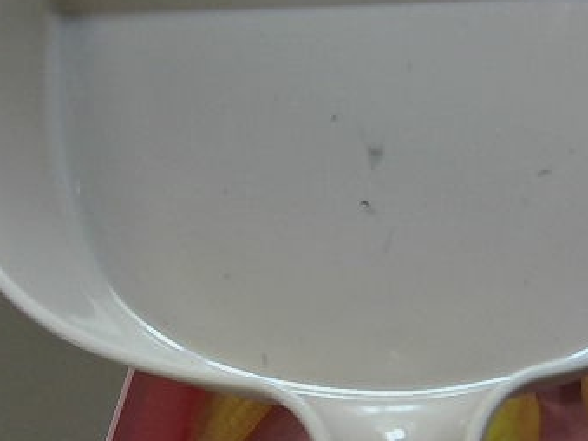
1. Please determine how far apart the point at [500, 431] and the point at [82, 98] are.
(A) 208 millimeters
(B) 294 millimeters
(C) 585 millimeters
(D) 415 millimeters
B
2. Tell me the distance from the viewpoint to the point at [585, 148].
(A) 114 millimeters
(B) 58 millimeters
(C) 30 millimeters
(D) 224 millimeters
D
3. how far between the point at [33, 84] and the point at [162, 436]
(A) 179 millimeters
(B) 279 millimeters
B
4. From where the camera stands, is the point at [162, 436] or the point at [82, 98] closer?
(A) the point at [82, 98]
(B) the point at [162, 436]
A
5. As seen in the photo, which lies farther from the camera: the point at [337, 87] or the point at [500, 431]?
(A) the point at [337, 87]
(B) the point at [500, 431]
B
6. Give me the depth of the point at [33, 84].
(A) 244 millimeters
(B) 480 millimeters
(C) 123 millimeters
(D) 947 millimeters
A
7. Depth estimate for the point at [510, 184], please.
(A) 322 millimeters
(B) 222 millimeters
B
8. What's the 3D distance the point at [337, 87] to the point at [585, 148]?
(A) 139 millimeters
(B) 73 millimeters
B
